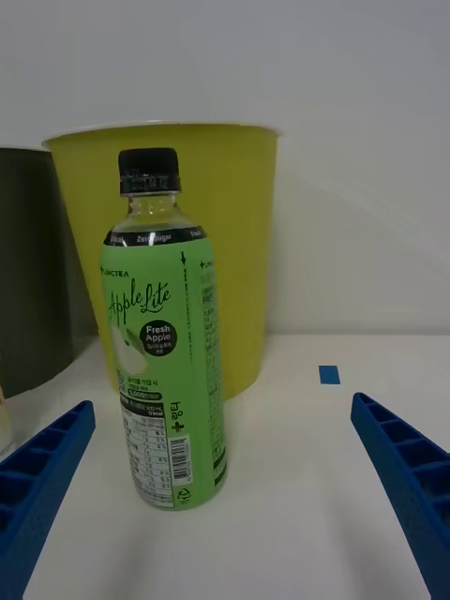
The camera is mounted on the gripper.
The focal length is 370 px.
<question>Is the gray bin near x=28, y=281 out past 200 millimetres from the camera?
a. No
b. Yes</question>
<answer>b. Yes</answer>
<question>What is the depth value of the green bottle near x=165, y=328?
a. 184 millimetres
b. 314 millimetres</question>
<answer>a. 184 millimetres</answer>
<question>I'd like to know the distance between the green bottle near x=165, y=328 and the gray bin near x=28, y=281.
a. 226 millimetres
b. 344 millimetres</question>
<answer>a. 226 millimetres</answer>
<question>Would point x=330, y=184 be farther from the viewpoint than the lime bin near x=238, y=253?
a. Yes
b. No</question>
<answer>a. Yes</answer>
<question>Estimate the distance between the camera and point x=381, y=22.
a. 128 millimetres
b. 213 millimetres
c. 77 millimetres
d. 354 millimetres</question>
<answer>d. 354 millimetres</answer>
<question>How far does point x=247, y=298 lie from the point of view of this shot?
a. 103 millimetres
b. 181 millimetres
c. 567 millimetres
d. 321 millimetres</question>
<answer>d. 321 millimetres</answer>
<question>Would point x=308, y=539 be farther from the viewpoint than point x=253, y=325?
a. Yes
b. No</question>
<answer>b. No</answer>
